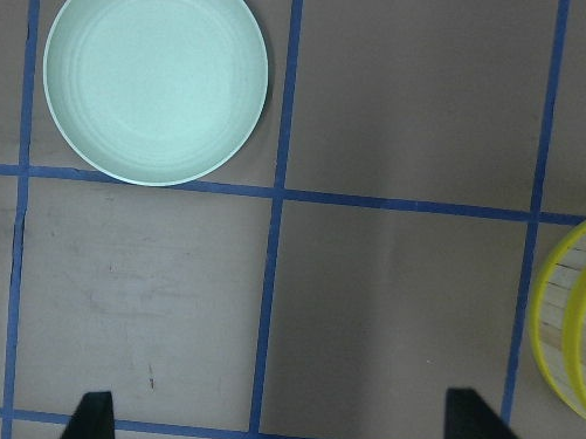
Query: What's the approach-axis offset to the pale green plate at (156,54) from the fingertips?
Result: ~0.359 m
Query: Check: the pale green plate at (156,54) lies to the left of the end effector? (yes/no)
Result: yes
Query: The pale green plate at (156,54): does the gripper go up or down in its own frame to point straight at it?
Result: up
